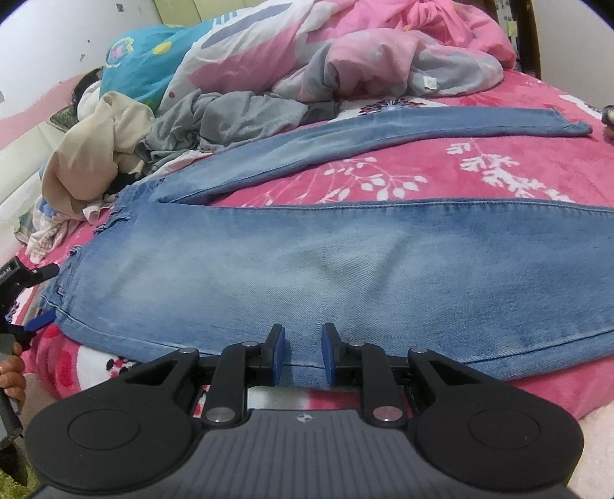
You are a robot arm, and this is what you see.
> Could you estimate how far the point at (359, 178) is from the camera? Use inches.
11.8
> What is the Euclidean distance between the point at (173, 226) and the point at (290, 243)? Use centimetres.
16.0
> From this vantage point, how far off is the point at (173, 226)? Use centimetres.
31.1
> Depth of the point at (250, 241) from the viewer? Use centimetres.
26.0
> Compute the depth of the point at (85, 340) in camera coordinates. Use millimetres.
222
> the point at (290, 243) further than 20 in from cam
no
